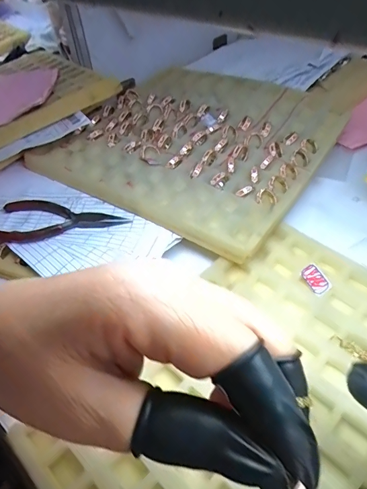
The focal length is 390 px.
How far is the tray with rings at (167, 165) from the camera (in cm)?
41.6
